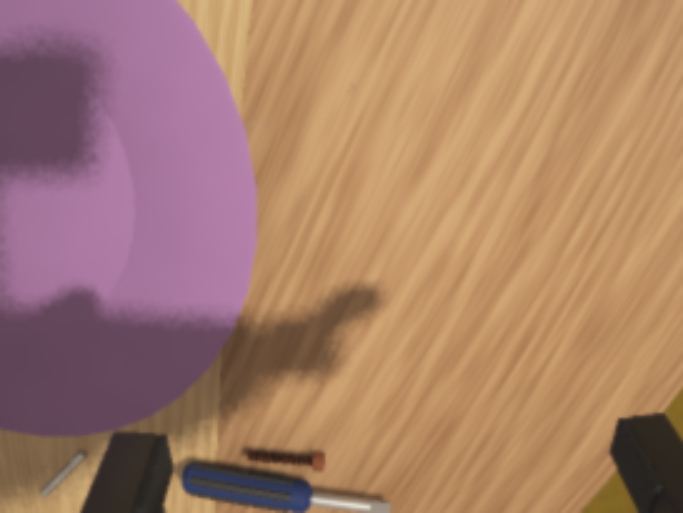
Report the depth value at point x=481, y=406.
283 mm

Report the depth value at the plate at pixel x=18, y=168.
237 mm

Report the depth value at the screwdriver at pixel x=266, y=491.
288 mm

Report the depth value at point x=379, y=399.
282 mm

Report the depth value at point x=208, y=269.
242 mm

